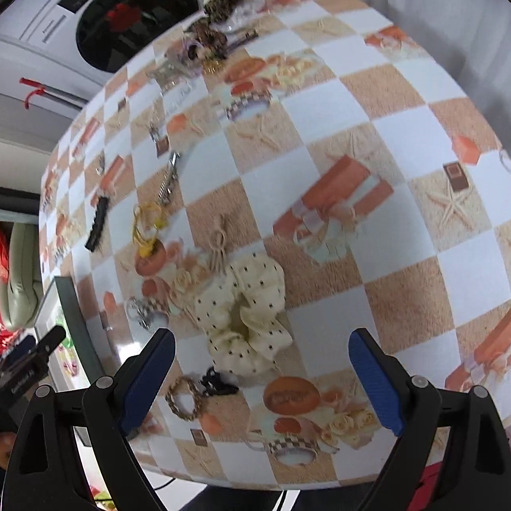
**Ignore everything else; how wide is the scrunchie?**
Around 6.7 cm.

**how far is it the black hair clip at (92, 244) to the scrunchie at (237, 310)**
Around 25.9 cm.

